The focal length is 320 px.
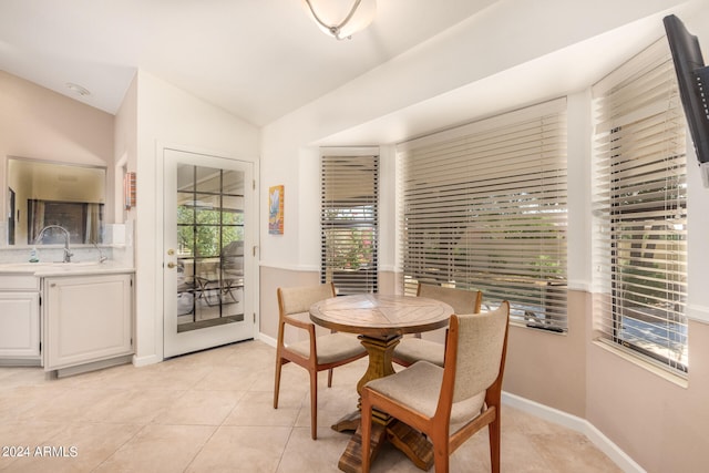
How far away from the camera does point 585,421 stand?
1.97m

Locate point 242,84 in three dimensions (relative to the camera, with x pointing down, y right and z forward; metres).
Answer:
(-1.41, -1.05, 3.00)

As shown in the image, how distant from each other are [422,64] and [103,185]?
3.92 meters

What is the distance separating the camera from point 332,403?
2.31 m

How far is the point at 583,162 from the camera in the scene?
6.57ft

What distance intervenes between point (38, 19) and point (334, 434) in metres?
3.69

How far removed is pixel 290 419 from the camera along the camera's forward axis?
2.12 meters

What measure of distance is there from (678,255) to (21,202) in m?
5.42

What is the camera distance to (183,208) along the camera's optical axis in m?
3.24

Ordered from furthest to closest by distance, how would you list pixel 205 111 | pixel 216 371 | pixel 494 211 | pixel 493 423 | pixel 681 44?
pixel 205 111
pixel 216 371
pixel 494 211
pixel 493 423
pixel 681 44

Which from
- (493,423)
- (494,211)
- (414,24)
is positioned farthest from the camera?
(494,211)

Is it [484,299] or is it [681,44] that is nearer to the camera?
[681,44]

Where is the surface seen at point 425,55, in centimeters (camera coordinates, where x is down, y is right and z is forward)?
(-123, 49, 219)

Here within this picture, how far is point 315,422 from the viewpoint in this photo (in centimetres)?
188

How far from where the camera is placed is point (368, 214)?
3.24m

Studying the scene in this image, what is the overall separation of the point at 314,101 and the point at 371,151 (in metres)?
0.74

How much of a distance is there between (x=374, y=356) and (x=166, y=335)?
2.34 meters

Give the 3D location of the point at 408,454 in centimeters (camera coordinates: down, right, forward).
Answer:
(116, 29, 172)

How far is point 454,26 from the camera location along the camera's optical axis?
2.01m

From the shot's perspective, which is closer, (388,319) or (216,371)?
(388,319)

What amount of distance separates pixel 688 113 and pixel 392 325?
53.4 inches

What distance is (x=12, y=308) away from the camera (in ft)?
9.43

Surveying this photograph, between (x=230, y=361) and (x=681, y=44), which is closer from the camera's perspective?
(x=681, y=44)
